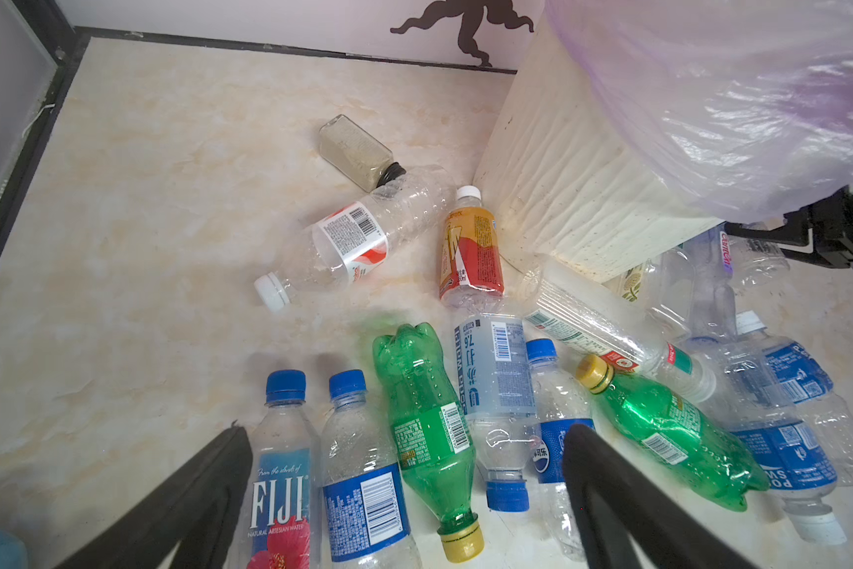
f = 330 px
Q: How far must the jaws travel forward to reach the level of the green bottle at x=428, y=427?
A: 10.5 cm
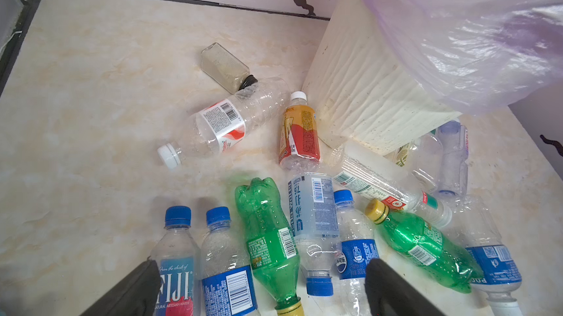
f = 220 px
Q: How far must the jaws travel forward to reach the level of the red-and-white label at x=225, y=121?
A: 23.0 cm
